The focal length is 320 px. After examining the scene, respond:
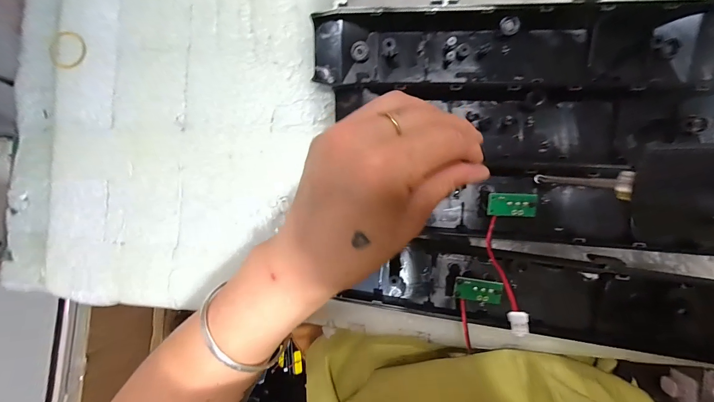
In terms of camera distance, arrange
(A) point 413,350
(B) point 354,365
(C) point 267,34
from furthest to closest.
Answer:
(B) point 354,365 → (A) point 413,350 → (C) point 267,34

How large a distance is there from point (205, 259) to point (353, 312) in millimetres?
127

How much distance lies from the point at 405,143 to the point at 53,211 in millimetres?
303

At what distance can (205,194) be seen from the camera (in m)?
0.26

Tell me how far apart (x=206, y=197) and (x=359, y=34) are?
6.87 inches

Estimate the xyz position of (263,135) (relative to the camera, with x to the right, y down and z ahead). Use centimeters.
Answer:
(-7.4, -5.2, 25.1)

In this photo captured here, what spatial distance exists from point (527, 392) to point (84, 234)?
0.35m

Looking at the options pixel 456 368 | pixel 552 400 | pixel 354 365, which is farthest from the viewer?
pixel 354 365

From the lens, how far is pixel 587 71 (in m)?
0.22

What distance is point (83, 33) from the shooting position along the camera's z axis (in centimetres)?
26.4

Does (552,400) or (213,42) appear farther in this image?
(213,42)

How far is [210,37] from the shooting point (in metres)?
0.26

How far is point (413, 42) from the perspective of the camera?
0.24 m

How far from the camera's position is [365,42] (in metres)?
0.24

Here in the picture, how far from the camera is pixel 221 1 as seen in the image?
0.843 ft

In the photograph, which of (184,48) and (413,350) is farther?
(413,350)

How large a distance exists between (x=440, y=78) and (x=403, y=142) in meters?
0.13

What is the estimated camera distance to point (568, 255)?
227 millimetres

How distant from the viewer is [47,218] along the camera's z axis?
26.5 centimetres

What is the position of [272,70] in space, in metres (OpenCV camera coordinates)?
(-0.067, -0.104, 0.253)

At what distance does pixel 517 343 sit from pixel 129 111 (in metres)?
0.35

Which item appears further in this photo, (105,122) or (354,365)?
(354,365)

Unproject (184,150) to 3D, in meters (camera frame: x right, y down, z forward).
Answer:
(-0.140, -0.041, 0.259)
